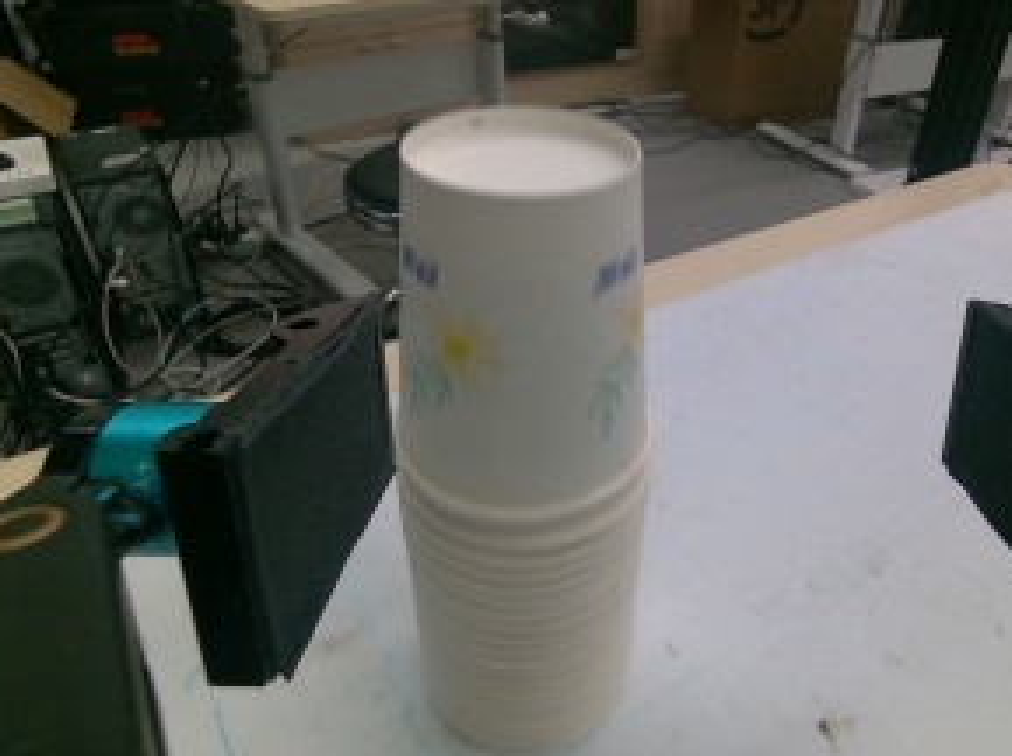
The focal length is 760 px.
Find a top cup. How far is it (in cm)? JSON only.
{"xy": [523, 421], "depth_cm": 17.2}
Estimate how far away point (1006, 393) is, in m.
0.10
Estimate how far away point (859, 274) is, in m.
0.52
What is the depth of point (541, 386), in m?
0.17
